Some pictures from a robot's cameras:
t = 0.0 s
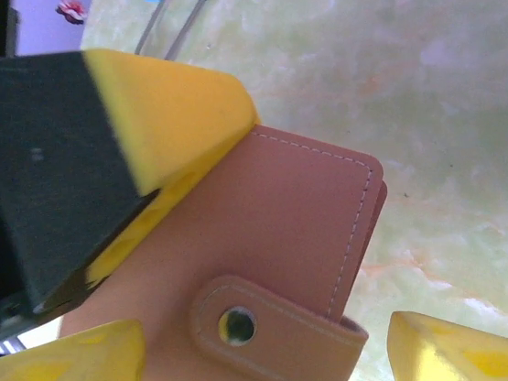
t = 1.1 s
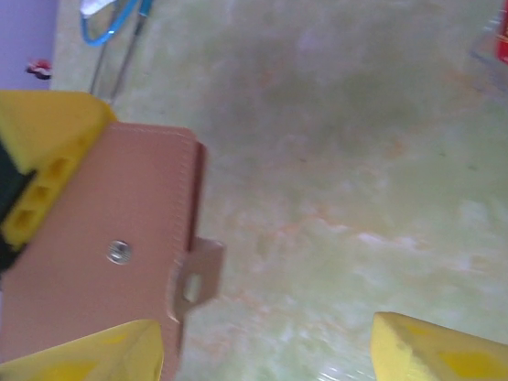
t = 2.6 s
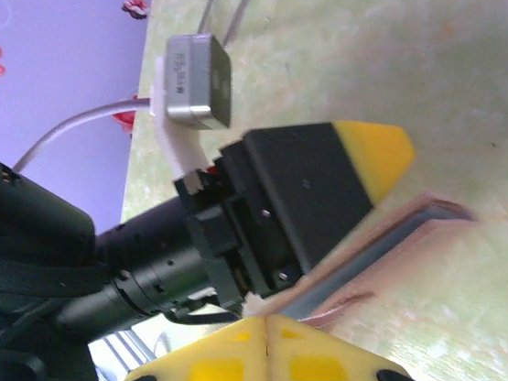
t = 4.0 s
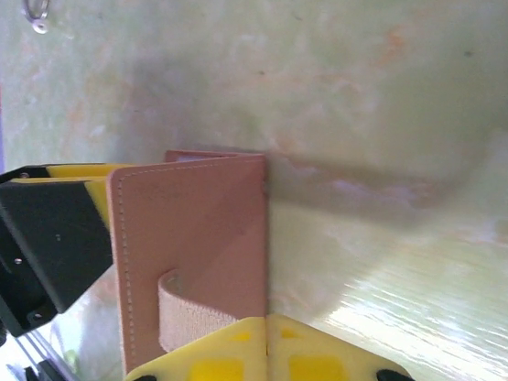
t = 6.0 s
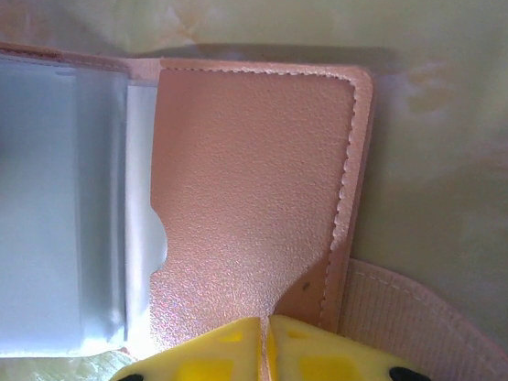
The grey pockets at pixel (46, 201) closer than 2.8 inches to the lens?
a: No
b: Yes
a
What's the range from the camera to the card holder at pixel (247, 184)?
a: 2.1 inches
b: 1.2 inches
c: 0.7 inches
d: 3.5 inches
d
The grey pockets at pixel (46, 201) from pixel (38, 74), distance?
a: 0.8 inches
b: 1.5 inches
b
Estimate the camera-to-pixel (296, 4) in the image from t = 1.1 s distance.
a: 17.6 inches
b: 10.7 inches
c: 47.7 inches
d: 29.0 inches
b
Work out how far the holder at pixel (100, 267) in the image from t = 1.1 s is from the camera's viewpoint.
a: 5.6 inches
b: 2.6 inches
a
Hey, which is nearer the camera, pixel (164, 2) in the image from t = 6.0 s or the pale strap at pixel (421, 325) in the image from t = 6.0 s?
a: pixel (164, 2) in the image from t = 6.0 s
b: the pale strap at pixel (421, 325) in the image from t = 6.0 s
b
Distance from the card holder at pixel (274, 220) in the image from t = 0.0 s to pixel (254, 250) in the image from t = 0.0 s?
0.4 inches
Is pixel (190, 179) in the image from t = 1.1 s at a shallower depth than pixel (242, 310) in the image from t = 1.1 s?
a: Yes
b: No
a
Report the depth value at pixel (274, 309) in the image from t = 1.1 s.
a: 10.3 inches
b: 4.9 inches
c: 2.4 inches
a
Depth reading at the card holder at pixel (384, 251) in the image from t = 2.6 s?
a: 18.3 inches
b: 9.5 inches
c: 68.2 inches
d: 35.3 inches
b
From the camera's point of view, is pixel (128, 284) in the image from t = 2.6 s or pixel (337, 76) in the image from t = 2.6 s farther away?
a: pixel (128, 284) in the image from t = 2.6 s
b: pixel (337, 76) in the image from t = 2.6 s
b
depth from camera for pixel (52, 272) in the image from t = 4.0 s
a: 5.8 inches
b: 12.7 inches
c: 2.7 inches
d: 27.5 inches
a
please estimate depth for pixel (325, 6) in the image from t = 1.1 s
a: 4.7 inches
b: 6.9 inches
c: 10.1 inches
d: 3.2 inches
c
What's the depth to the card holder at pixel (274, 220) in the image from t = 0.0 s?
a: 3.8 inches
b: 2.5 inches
a
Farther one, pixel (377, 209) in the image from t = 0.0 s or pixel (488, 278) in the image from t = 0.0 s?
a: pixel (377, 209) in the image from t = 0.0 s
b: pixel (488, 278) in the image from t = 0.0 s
b
